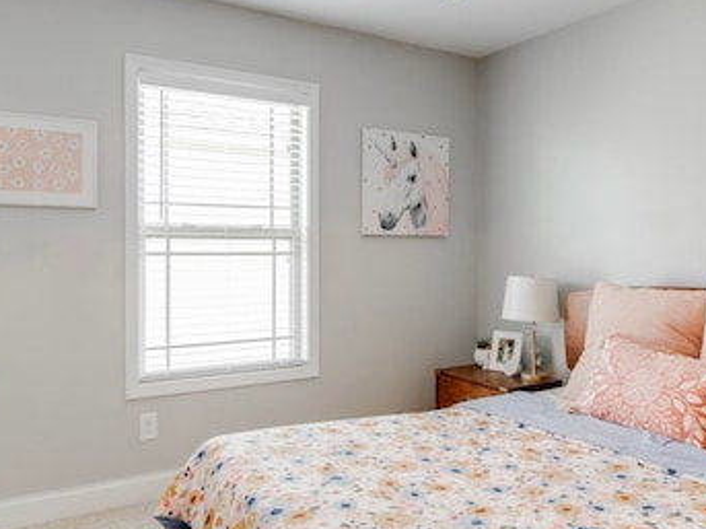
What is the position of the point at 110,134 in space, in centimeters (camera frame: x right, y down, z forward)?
(-113, -60, 310)

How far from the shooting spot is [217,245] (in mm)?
3432

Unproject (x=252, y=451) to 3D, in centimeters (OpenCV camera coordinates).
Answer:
(-32, 59, 213)

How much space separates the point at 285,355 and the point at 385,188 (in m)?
1.12

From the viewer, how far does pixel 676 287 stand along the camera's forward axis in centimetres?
302

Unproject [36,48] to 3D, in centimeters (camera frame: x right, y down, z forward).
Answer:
(-139, -95, 294)

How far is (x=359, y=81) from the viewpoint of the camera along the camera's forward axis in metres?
3.79

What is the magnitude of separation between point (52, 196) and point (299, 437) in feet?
5.28

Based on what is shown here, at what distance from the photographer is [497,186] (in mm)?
4074

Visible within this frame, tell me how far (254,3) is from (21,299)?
5.90 feet

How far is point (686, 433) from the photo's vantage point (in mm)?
2147

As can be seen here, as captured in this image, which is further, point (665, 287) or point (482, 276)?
point (482, 276)

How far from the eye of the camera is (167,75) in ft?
10.6

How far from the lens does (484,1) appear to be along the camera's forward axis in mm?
3246

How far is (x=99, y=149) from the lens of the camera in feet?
10.1

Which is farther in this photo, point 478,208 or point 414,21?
point 478,208

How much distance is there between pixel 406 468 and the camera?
201 cm

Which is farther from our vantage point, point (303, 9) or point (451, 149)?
point (451, 149)

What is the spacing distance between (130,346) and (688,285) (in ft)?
8.55

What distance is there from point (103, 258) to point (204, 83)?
100cm

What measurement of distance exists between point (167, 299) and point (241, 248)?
466 millimetres
